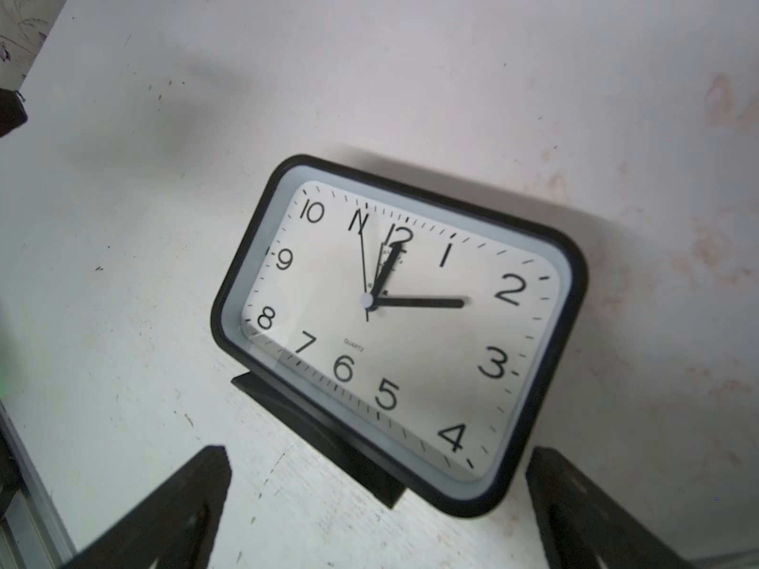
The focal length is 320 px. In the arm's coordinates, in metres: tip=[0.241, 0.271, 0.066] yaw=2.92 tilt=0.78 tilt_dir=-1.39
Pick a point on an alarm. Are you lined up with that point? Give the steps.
Alarm: at (399, 301)
Where the gripper would land, going straight down: (399, 445)
Gap right in the image ≈ 0.001 m
Gap up in the image ≈ 0.051 m
Image right, in the arm's axes = (cos(yaw), sin(yaw)) = (cos(2.92), sin(2.92)) = (-0.976, 0.220)
Image up, in the arm's axes = (-sin(yaw), cos(yaw)) = (-0.220, -0.976)
Move = gap right × image right + gap up × image up = 0.001 × (-0.976, 0.220) + 0.051 × (-0.220, -0.976) = (-0.012, -0.050) m
New position = tip + move = (0.241, 0.271) + (-0.012, -0.050) = (0.229, 0.221) m
Length of the move = √((-0.012)² + (-0.050)²) = 0.051 m
Lined up (within 0.02 m)? 0.051 ≥ 0.02, so no
